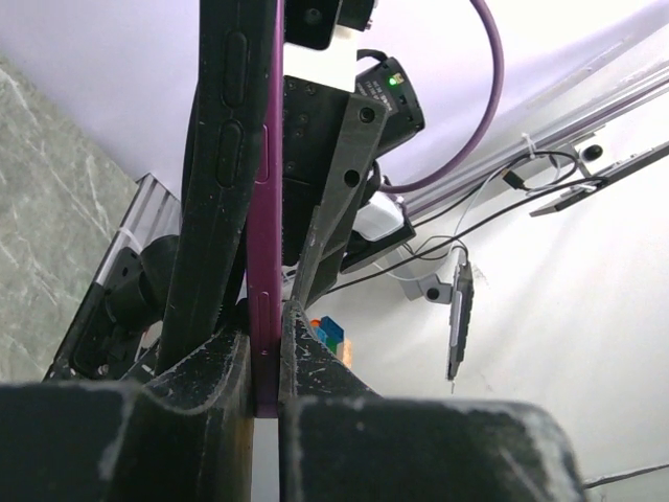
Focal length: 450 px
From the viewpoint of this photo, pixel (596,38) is seventy-three centimetres away.
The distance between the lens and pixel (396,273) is eighty-six centimetres.
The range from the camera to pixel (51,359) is forty-two centimetres.
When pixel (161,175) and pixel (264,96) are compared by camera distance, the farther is pixel (161,175).
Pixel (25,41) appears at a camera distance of fifty-eight centimetres.
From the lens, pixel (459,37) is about sixty-nine centimetres away.
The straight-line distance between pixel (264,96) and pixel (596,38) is eighty-three centimetres.
